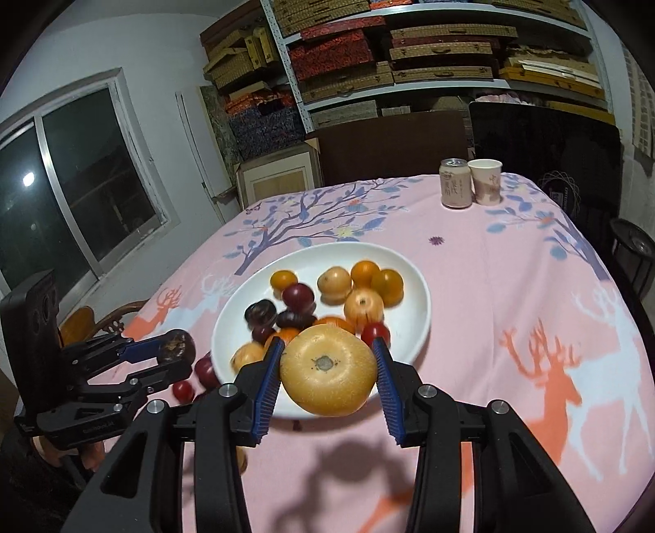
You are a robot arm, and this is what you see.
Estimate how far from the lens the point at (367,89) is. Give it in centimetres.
Approximately 104.2cm.
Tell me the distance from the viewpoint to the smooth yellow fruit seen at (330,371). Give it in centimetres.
Approximately 9.5cm.
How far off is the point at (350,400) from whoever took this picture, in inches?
Approximately 3.6in.
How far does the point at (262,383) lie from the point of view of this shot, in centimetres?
Approximately 8.3cm.
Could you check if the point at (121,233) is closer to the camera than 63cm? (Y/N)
N.
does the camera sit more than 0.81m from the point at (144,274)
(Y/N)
Y.
